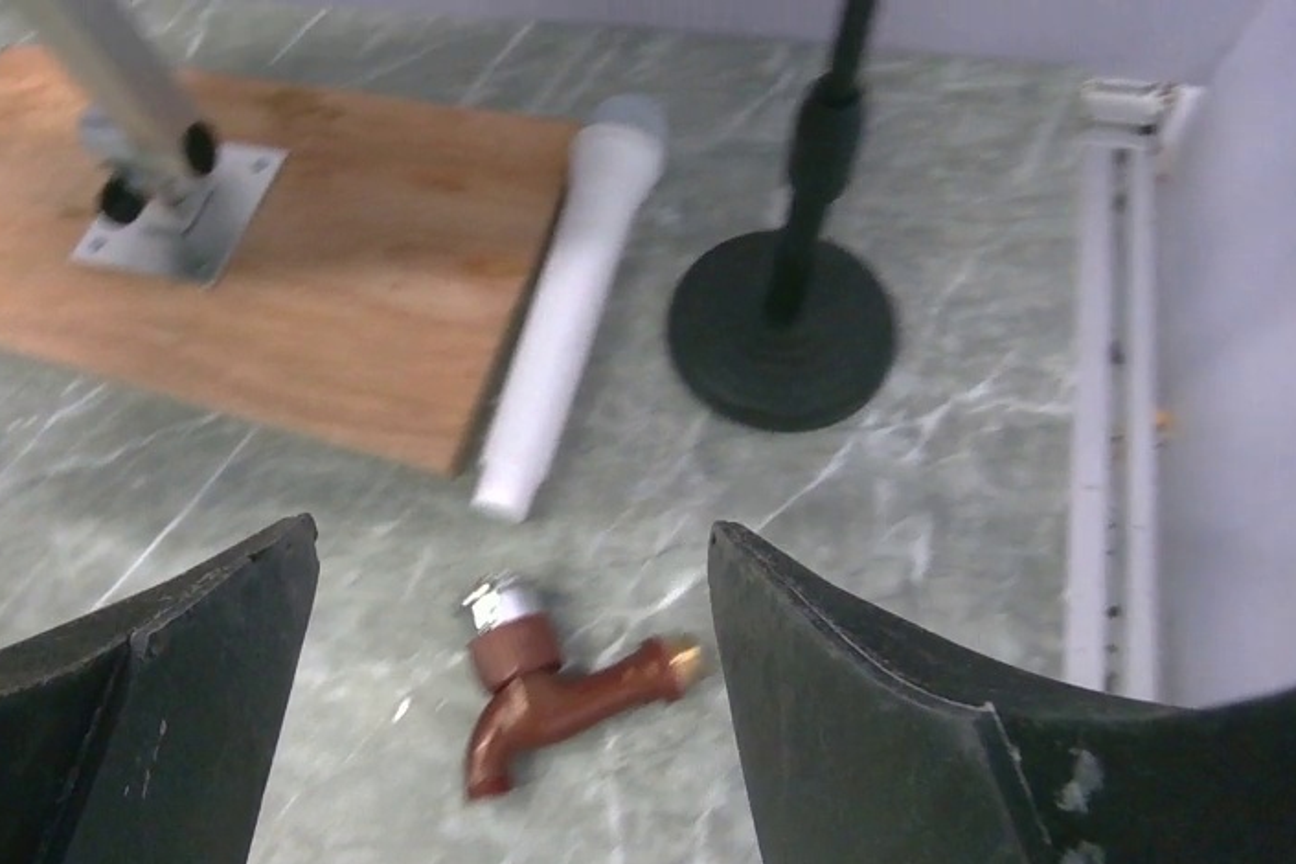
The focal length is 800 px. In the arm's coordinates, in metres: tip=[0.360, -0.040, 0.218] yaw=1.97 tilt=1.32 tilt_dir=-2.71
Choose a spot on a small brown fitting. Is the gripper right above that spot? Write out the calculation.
Small brown fitting: pixel (548, 703)
Where the gripper would land: (594, 687)
Error right in the picture ≈ -0.018 m
Error up in the picture ≈ -0.005 m
Picture right, in the arm's axes = (cos(yaw), sin(yaw)) = (cos(1.97), sin(1.97)) = (-0.389, 0.921)
Picture up, in the arm's axes = (-sin(yaw), cos(yaw)) = (-0.921, -0.389)
Move = error right * picture right + error up * picture up = -0.018 * (-0.389, 0.921) + (-0.005) * (-0.921, -0.389) = (0.012, -0.015) m
Goal = tip + move = (0.360, -0.040) + (0.012, -0.015) = (0.372, -0.055) m
Distance to move = sqrt(0.012^2 + (-0.015)^2) = 0.019 m
Lined up (within 0.02 m)? 0.019 < 0.02, so yes
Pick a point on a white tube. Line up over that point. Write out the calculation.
White tube: pixel (618, 146)
Where the gripper would land: (594, 687)
Error right in the picture ≈ 0.022 m
Error up in the picture ≈ 0.262 m
Picture right, in the arm's axes = (cos(yaw), sin(yaw)) = (cos(1.97), sin(1.97)) = (-0.389, 0.921)
Picture up, in the arm's axes = (-sin(yaw), cos(yaw)) = (-0.921, -0.389)
Move = error right * picture right + error up * picture up = 0.022 * (-0.389, 0.921) + 0.262 * (-0.921, -0.389) = (-0.250, -0.082) m
Goal = tip + move = (0.360, -0.040) + (-0.250, -0.082) = (0.110, -0.122) m
Distance to move = sqrt((-0.250)^2 + (-0.082)^2) = 0.263 m
Lined up to begin with (within 0.02 m)? 0.263 >= 0.02, so no
